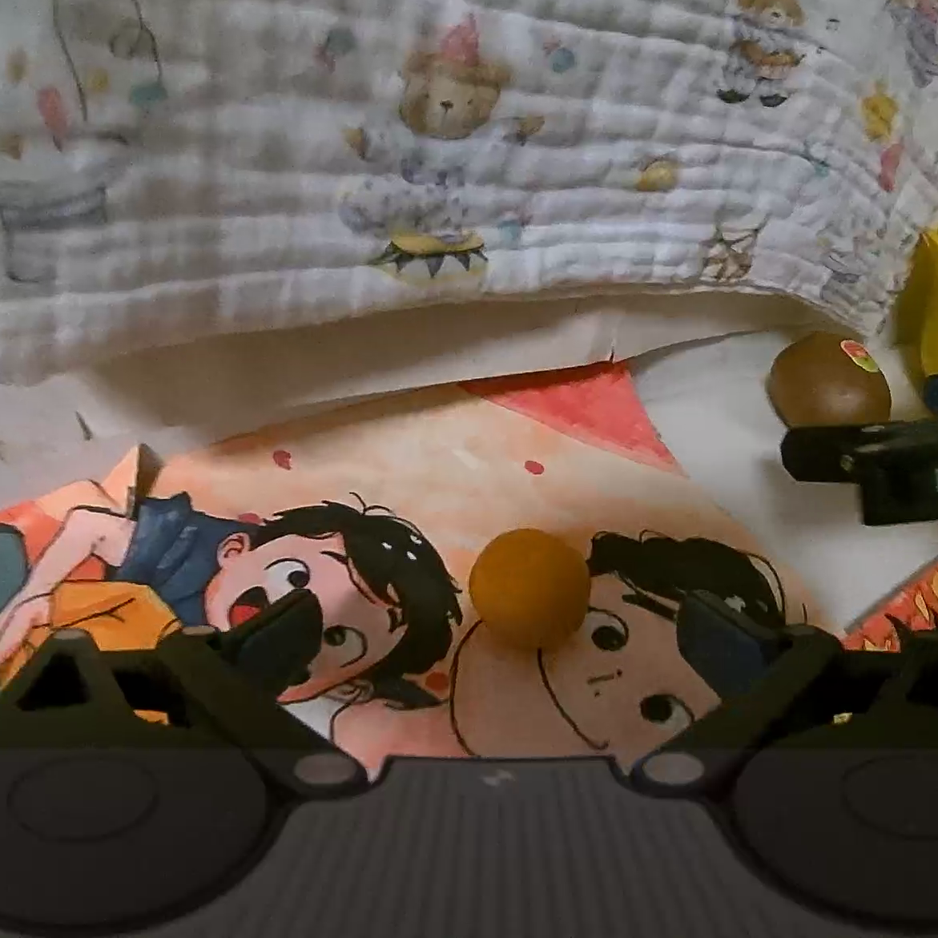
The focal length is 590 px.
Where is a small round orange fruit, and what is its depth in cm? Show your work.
Location: (530, 587)
Edges: (470, 571), (588, 610)
Size in pixels = √((588 - 470)² + (610 - 571)²) = 124 px
Physical size ≈ 3.5 cm
Distance from the camera = focal length · physical size / size in pixels = 590 · 3.5 / 124 = 16.7 cm
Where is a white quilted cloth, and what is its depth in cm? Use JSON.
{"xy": [412, 97], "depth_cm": 13.0}
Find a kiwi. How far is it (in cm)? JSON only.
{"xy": [829, 379], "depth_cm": 24.0}
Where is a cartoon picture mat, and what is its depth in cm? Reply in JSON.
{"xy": [365, 474], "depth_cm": 21.1}
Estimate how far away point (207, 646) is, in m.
0.090
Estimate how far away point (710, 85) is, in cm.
16.4
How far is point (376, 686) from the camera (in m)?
0.154
